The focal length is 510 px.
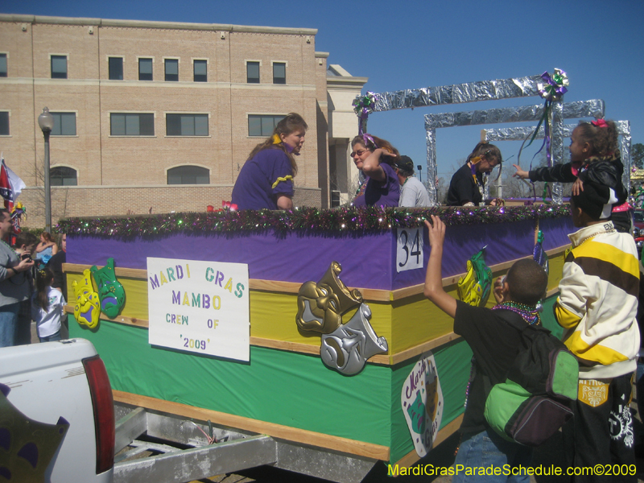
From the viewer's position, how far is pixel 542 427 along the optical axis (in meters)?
2.14

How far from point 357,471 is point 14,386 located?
6.02 feet

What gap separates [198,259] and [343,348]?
4.06ft

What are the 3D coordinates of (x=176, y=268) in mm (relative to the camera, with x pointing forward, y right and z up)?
(3541, -1008, -187)

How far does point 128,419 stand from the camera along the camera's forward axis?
3432 millimetres

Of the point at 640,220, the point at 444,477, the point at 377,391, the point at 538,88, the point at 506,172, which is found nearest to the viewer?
the point at 377,391

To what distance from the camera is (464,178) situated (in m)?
5.38

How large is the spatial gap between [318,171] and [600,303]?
120ft

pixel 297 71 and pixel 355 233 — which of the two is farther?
pixel 297 71

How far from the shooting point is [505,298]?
2.53 meters

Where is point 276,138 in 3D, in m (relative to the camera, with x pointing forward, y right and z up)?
(3.97, -0.35, 0.80)

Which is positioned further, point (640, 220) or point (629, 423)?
point (640, 220)

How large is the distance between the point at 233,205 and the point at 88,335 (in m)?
1.68

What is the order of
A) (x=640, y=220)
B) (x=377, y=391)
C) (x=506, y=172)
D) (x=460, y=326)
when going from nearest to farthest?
(x=460, y=326) < (x=377, y=391) < (x=640, y=220) < (x=506, y=172)

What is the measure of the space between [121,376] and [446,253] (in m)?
2.61

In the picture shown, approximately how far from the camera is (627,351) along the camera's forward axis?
8.81 ft

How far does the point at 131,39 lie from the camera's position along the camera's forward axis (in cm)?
3362

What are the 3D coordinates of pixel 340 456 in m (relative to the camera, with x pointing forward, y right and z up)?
(2.88, 0.11, -1.21)

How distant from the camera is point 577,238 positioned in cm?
291

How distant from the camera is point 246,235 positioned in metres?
3.25

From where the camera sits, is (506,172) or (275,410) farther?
(506,172)

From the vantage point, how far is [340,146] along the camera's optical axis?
147 feet

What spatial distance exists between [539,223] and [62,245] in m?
5.16
